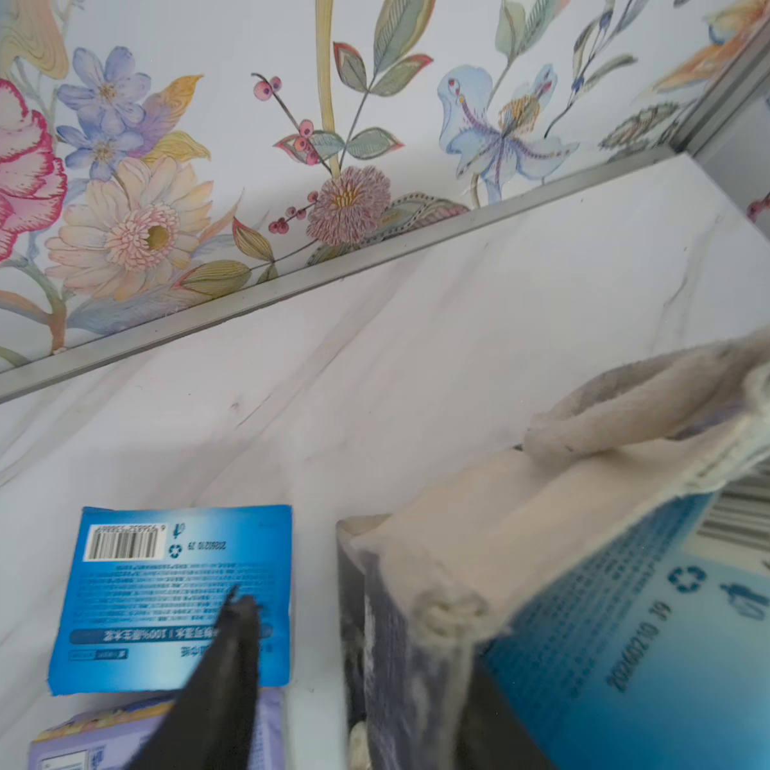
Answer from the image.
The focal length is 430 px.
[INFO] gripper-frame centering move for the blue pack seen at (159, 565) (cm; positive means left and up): (10.7, -12.1)
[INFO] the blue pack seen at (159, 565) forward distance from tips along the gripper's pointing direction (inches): 4.7
